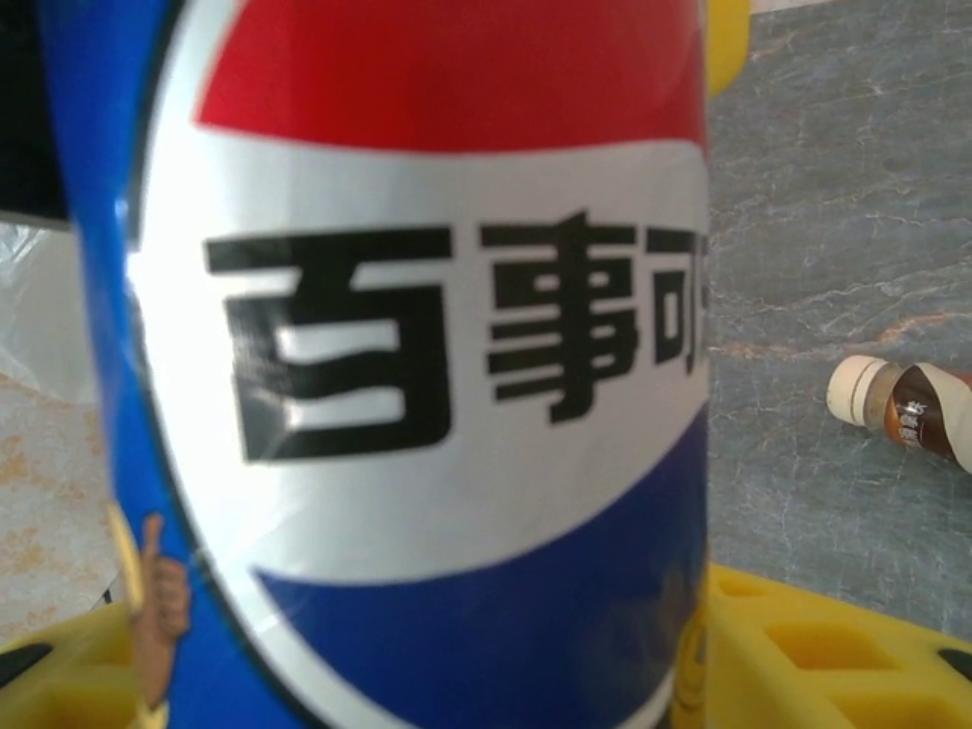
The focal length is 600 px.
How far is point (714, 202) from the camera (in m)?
0.414
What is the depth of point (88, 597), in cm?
60.2
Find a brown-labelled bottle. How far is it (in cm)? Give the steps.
Pixel: (919, 403)
Opposite edges: (895, 440), (925, 364)
Span in the image = √((925 − 895)² + (440 − 364)²) = 82 px
Real span ≈ 3.5 cm
Distance = focal length × real span / span in the image = 600 × 3.5 / 82 = 25.6 cm
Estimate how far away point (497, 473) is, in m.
0.052
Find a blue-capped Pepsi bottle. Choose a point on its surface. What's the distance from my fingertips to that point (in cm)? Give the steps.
Where the fingertips would meet: pixel (494, 582), depth ≈ 9.3 cm
Blue-capped Pepsi bottle: pixel (392, 234), depth ≈ 4.8 cm
Ahead = object depth − fingertip depth = 4.8 − 9.3 = -4.5 cm
Right of the fingertips ≈ -0.8 cm
Down from the fingertips ≈ -4.5 cm
Distance = √(ahead² + right² + down²) = √((-4.5)² + (-0.8)² + (-4.5)²) = 6.4 cm
